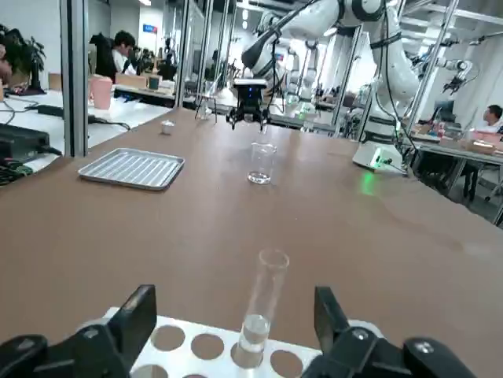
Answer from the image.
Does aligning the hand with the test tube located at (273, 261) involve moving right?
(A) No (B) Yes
B
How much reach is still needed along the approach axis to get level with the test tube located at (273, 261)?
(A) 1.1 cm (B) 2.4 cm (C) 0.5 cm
B
